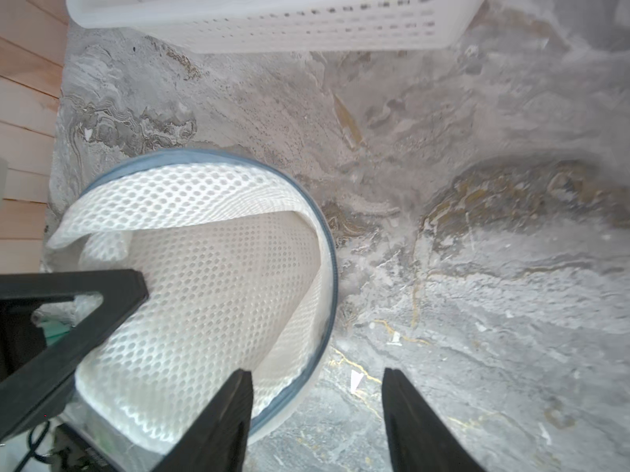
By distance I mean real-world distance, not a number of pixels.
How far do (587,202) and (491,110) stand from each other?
0.08m

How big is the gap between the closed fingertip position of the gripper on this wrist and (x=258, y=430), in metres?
0.06

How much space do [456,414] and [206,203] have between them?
215mm

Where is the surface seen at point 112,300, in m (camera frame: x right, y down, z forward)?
(-0.085, 0.026, 0.113)

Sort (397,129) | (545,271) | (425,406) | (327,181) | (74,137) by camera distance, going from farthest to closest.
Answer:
1. (74,137)
2. (327,181)
3. (397,129)
4. (545,271)
5. (425,406)

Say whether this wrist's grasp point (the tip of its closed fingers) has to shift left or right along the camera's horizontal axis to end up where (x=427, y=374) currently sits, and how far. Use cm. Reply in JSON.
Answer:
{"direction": "right", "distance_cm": 8.3}

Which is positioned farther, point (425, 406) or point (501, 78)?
point (501, 78)

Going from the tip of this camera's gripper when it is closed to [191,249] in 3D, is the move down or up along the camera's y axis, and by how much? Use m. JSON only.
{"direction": "up", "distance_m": 0.043}

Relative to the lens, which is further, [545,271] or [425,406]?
[545,271]

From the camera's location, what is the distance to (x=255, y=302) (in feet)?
0.48

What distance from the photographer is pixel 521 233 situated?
0.579 feet

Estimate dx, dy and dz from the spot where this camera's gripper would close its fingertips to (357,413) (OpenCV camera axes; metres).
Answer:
(0.034, 0.088, 0.125)

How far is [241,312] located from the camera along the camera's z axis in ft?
0.47

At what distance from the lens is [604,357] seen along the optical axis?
158 mm

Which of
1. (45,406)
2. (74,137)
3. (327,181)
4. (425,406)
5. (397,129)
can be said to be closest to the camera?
(425,406)

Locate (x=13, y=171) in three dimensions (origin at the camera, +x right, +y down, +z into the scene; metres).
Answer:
(-0.530, -0.106, 0.471)

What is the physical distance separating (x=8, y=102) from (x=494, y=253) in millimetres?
736

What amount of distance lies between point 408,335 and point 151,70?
42.1 cm

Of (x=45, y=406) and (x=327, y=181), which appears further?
(x=327, y=181)

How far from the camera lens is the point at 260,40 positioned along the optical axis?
233 millimetres

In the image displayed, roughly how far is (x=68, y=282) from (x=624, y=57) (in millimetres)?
319

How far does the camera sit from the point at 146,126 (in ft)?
1.14

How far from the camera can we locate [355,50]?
22.7 cm

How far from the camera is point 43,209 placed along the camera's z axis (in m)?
0.51

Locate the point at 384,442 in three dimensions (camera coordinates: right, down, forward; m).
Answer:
(0.055, 0.153, 0.211)

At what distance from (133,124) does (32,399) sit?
0.35 metres

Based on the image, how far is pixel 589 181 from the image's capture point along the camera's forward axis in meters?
0.16
